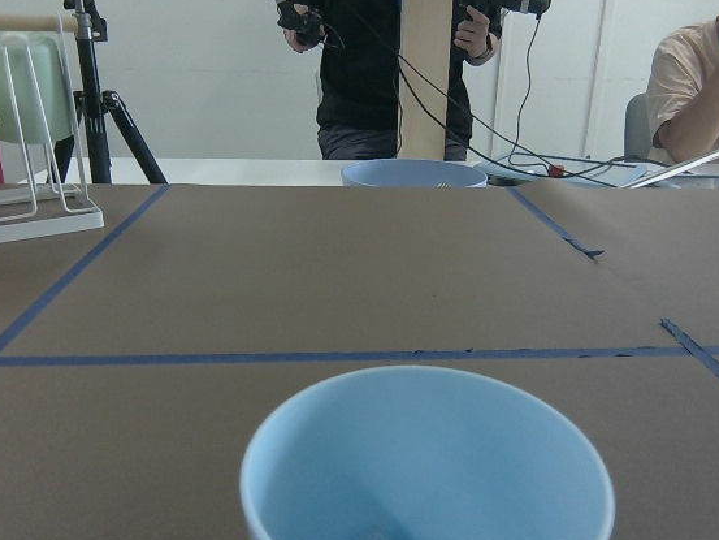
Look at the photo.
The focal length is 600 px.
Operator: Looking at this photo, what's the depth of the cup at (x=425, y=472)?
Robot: Roughly 16.6cm.
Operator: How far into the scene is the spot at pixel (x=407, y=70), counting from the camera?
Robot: Approximately 124.2cm.
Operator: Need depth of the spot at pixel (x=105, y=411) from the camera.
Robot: Its depth is about 28.8cm.
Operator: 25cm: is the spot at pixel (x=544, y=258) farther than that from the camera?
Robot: yep
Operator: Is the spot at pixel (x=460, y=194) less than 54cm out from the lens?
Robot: nope
